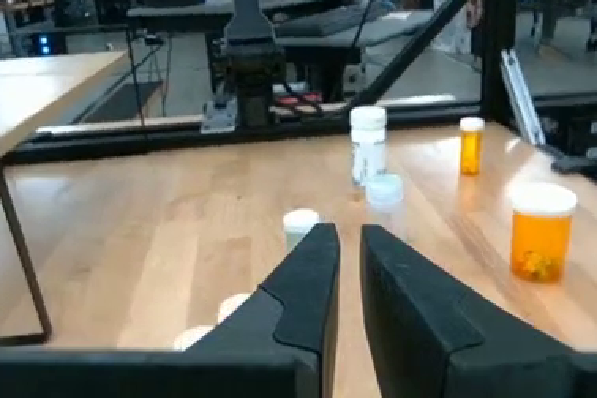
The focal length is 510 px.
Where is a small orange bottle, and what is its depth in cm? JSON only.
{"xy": [471, 125], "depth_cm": 57.4}
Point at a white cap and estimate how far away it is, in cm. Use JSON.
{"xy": [540, 199], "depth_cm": 38.0}
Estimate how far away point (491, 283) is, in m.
0.39
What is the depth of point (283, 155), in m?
0.69
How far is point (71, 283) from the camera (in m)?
0.43
